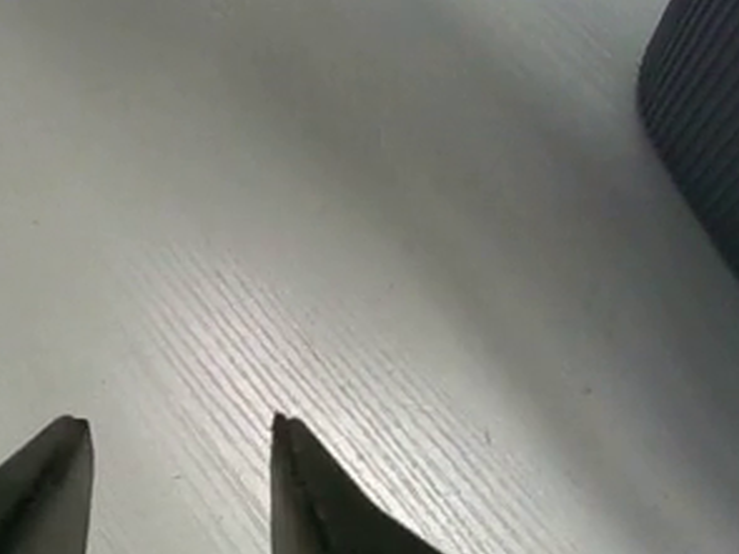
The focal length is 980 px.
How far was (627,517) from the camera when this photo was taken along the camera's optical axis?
32.3 cm

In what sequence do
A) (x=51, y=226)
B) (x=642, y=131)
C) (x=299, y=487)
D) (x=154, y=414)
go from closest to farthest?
(x=299, y=487)
(x=154, y=414)
(x=51, y=226)
(x=642, y=131)

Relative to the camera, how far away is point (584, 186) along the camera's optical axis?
1.214ft

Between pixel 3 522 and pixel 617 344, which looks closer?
pixel 3 522

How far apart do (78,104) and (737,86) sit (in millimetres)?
226

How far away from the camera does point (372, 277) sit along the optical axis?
0.34 metres

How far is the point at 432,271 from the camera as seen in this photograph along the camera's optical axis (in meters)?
0.35

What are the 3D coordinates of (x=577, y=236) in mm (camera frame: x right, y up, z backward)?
(72, 14, -362)

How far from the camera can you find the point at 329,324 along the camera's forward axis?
336 millimetres

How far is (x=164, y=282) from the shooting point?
0.33 metres

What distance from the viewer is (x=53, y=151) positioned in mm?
349

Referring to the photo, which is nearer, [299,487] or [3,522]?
[3,522]

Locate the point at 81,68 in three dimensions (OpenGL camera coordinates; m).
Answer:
(-0.109, 0.079, -0.365)

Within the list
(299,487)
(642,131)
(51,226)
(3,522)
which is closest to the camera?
(3,522)

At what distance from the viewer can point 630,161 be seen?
377 millimetres

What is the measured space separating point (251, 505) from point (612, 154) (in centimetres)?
18.4

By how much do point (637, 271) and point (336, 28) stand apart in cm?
14.3

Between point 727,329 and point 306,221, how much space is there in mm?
148

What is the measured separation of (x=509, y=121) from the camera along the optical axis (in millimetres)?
378

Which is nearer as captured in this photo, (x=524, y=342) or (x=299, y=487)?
(x=299, y=487)

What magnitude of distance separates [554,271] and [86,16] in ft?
0.66

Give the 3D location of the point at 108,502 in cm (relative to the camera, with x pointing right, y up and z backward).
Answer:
(-8.3, -7.2, -30.2)

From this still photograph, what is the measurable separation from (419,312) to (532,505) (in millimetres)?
73
